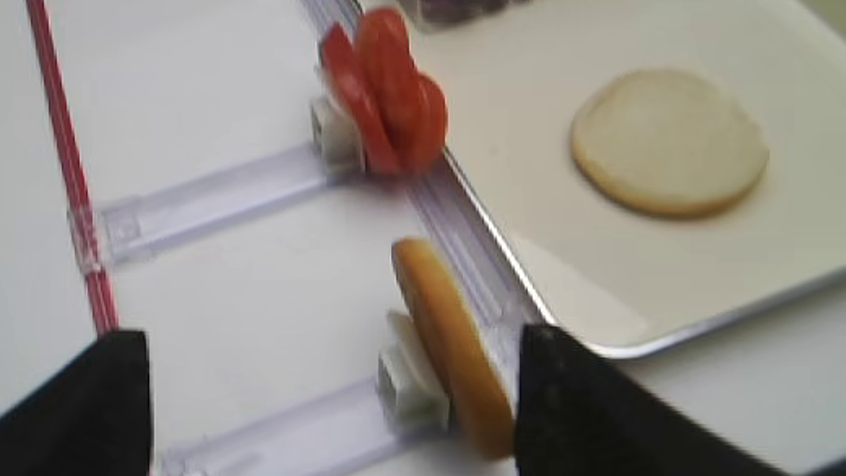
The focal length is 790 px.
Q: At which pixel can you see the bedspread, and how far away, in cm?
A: No bedspread in view, so I can't say.
